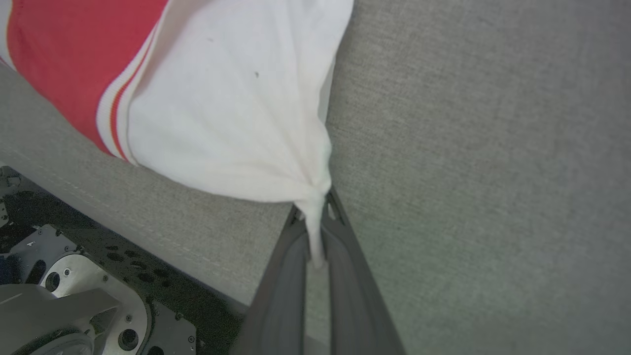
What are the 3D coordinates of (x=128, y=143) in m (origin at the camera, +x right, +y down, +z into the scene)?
(-0.106, -0.018, 0.134)

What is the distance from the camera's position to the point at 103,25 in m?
0.139

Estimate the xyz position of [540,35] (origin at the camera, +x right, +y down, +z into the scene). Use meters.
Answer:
(0.124, -0.076, 0.125)

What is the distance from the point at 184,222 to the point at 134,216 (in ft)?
0.112

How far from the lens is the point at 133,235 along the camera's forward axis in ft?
0.469

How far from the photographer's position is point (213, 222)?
0.135m

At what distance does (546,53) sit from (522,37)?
0.051 feet

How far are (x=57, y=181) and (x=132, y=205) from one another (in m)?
0.061

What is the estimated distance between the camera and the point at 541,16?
123mm

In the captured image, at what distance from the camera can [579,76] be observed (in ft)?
0.403

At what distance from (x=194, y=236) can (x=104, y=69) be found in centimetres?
11.3

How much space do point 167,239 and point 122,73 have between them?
3.88 inches

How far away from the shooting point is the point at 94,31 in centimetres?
13.9

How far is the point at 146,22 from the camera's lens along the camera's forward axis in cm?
13.3

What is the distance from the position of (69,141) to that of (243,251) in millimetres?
140

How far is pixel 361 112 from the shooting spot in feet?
0.393

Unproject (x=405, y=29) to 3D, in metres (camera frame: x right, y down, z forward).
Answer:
(0.048, -0.076, 0.124)

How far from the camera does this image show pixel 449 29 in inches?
4.95
